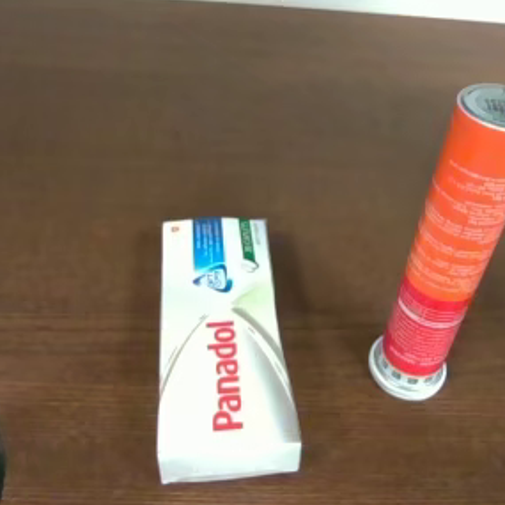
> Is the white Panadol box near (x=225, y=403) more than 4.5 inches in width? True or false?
False
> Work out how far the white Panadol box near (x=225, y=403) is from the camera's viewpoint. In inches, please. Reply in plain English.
That's 8.3 inches.
